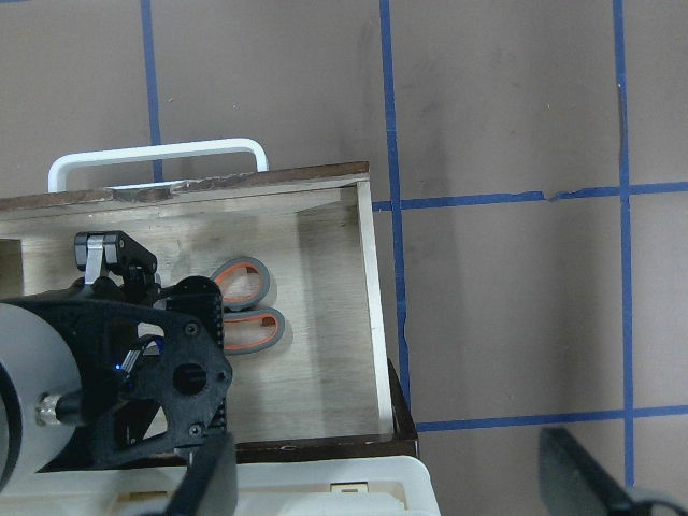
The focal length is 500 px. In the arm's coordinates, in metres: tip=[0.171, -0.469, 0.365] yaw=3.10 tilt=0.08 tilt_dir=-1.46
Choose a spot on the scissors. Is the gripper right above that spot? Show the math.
Scissors: pixel (242, 280)
Going straight down, the gripper lands at: (367, 332)
Error right in the image ≈ -0.103 m
Error up in the image ≈ 0.039 m
Image right, in the arm's axes = (cos(yaw), sin(yaw)) = (cos(3.10), sin(3.10)) = (-0.999, 0.042)
Image up, in the arm's axes = (-sin(yaw), cos(yaw)) = (-0.042, -0.999)
Move = error right × image right + error up × image up = -0.103 × (-0.999, 0.042) + 0.039 × (-0.042, -0.999) = (0.101, -0.043) m
Goal = tip + move = (0.171, -0.469) + (0.101, -0.043) = (0.272, -0.512) m
Distance to move = √(0.101² + (-0.043)²) = 0.110 m
Lined up (within 0.02 m)? 0.110 ≥ 0.02, so no
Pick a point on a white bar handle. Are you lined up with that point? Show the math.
White bar handle: pixel (70, 161)
Going straight down, the gripper lands at: (367, 332)
Error right in the image ≈ -0.228 m
Error up in the image ≈ 0.135 m
Image right, in the arm's axes = (cos(yaw), sin(yaw)) = (cos(3.10), sin(3.10)) = (-0.999, 0.042)
Image up, in the arm's axes = (-sin(yaw), cos(yaw)) = (-0.042, -0.999)
Move = error right × image right + error up × image up = -0.228 × (-0.999, 0.042) + 0.135 × (-0.042, -0.999) = (0.222, -0.144) m
Goal = tip + move = (0.171, -0.469) + (0.222, -0.144) = (0.393, -0.613) m
Distance to move = √(0.222² + (-0.144)²) = 0.265 m
Lined up (within 0.02 m)? 0.265 ≥ 0.02, so no
